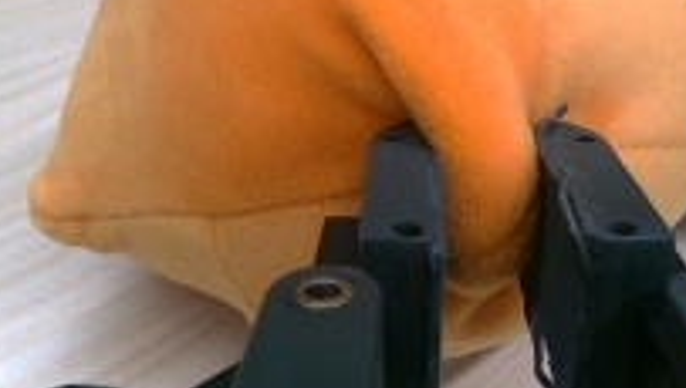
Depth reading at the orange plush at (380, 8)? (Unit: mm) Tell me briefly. It's roughly 88 mm from the lens.
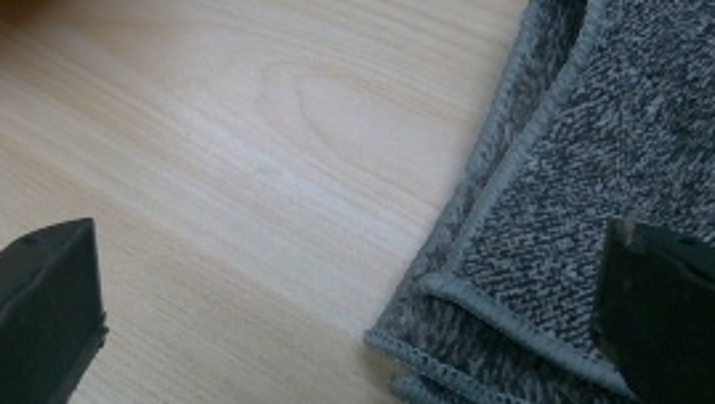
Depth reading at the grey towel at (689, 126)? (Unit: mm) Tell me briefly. It's roughly 160 mm from the lens.
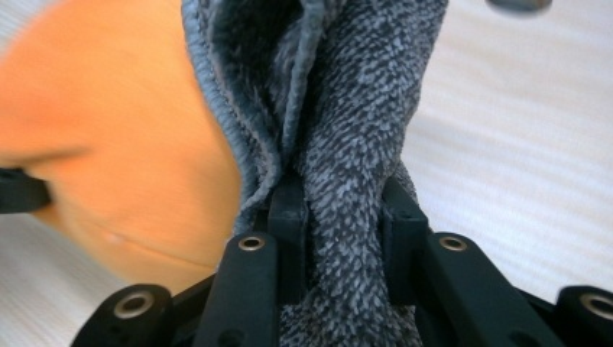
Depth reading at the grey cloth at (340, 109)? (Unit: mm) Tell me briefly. It's roughly 78 mm from the lens.
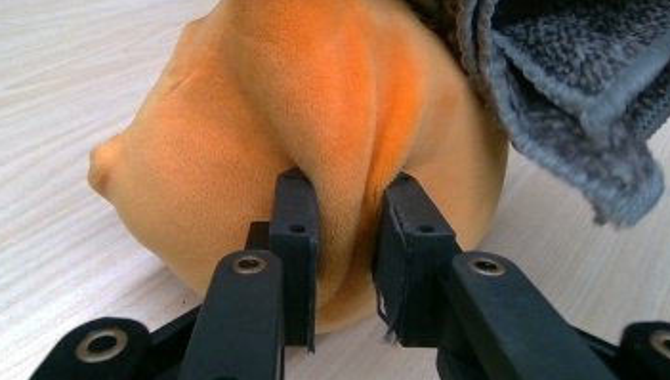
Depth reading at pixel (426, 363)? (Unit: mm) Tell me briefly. It's roughly 168 mm from the lens.
